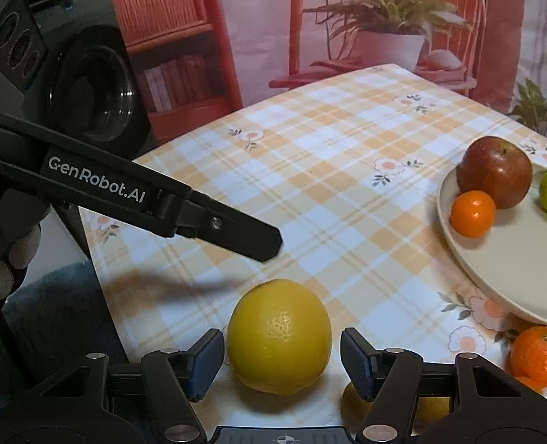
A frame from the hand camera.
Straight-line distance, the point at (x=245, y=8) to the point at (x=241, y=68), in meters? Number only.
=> 0.127
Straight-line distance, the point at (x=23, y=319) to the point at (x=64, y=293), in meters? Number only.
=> 0.048
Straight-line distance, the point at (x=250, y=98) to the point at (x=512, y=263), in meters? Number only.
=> 0.593
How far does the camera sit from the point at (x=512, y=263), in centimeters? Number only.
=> 21.0
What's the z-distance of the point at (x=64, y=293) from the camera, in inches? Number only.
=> 10.0
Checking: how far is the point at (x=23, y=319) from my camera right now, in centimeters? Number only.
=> 22.2
